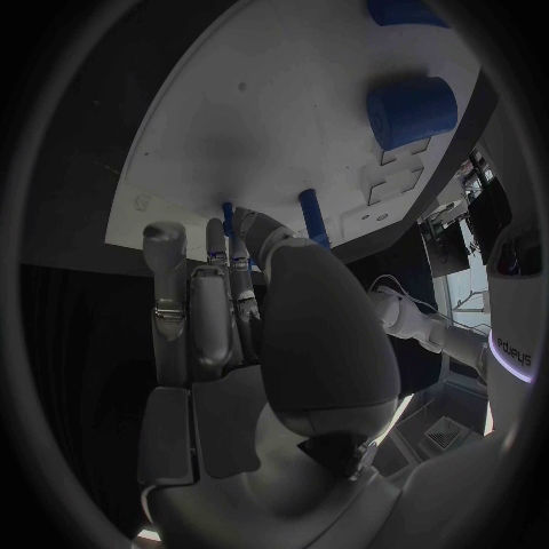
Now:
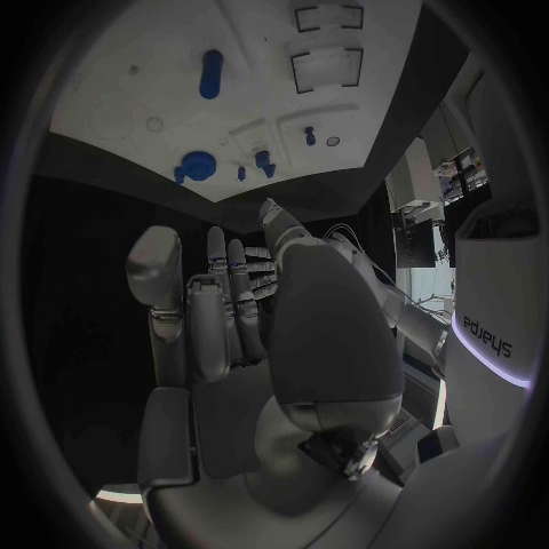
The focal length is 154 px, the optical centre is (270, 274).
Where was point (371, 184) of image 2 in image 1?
[406, 226]
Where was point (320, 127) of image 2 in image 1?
[375, 210]
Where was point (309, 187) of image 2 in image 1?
[354, 244]
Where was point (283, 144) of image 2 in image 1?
[341, 229]
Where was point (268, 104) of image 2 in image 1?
[336, 207]
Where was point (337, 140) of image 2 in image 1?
[386, 215]
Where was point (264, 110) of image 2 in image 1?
[332, 211]
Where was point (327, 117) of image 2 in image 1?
[381, 204]
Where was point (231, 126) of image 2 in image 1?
[301, 226]
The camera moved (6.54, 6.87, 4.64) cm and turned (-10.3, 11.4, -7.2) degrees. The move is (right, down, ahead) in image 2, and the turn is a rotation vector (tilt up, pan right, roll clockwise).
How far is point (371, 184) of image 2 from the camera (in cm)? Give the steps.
Same point in image 1: (406, 226)
Lens distortion: too large to triangulate
Depth ≈ 35.4 cm
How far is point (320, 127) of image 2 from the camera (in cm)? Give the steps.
Same point in image 1: (375, 210)
Lens distortion: too large to triangulate
Depth ≈ 17.6 cm
